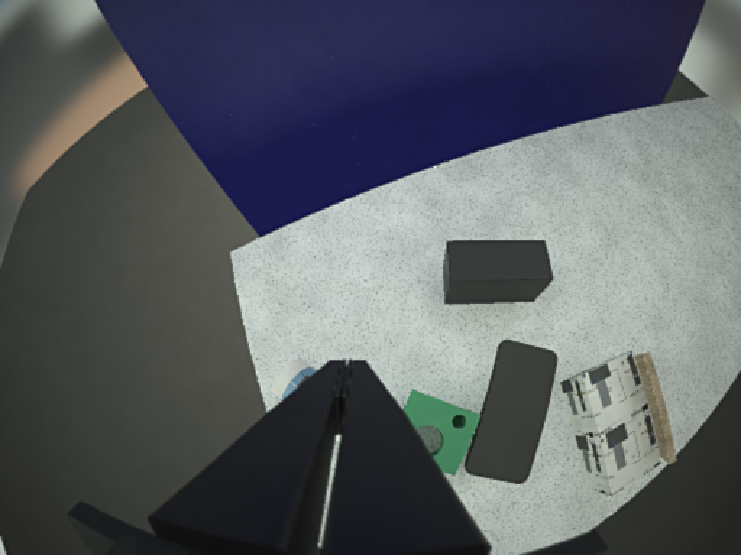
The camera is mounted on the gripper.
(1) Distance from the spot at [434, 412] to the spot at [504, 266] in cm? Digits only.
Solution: 16.3
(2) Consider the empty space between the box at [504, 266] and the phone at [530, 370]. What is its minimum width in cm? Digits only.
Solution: 4.6
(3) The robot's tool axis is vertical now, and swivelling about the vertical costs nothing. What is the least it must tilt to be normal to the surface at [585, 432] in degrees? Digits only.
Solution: 90
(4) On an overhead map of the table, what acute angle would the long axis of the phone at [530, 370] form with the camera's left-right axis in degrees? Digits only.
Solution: 70
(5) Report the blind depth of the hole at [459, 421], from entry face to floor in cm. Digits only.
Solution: 2.7
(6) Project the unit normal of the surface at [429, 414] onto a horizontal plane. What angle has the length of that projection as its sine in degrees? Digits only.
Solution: 0
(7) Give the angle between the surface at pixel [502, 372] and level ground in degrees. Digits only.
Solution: 1
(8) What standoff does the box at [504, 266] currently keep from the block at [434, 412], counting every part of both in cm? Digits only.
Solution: 10.8
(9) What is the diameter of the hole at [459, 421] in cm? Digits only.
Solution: 1.5
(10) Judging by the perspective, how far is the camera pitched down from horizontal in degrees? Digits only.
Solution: 64
